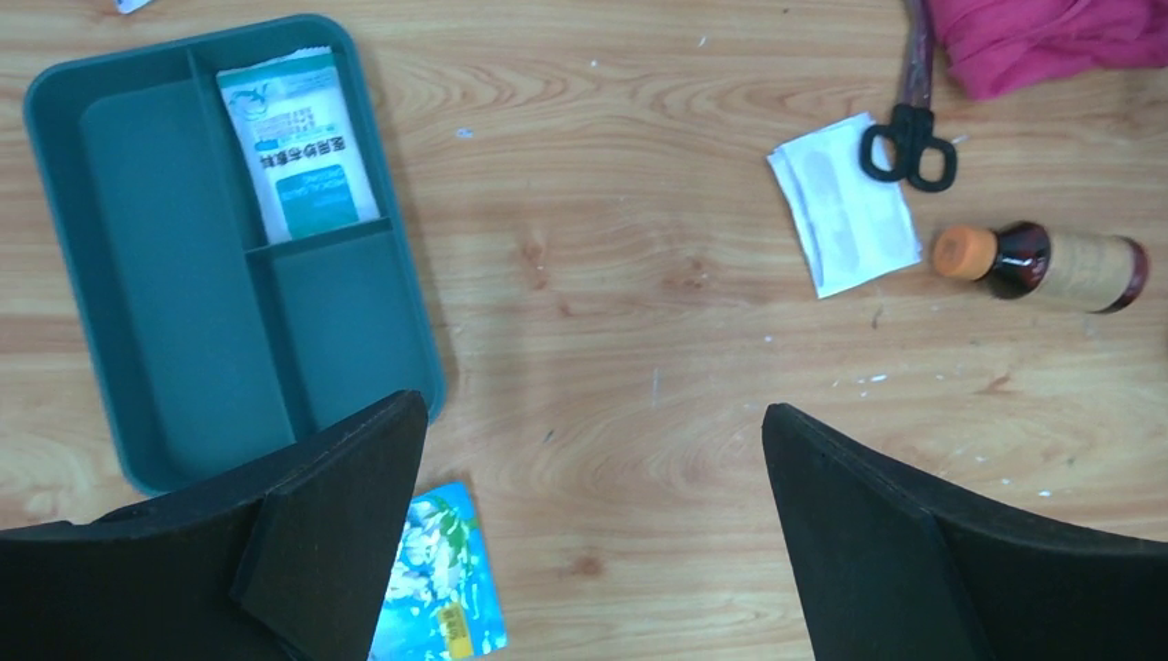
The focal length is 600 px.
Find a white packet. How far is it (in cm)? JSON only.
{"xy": [281, 95], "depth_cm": 31.1}
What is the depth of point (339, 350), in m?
0.315
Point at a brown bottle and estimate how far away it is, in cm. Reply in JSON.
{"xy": [1080, 271], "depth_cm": 31.0}
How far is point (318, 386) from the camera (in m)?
0.313
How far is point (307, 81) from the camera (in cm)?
31.3
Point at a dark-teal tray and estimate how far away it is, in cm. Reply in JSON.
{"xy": [254, 336], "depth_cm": 31.0}
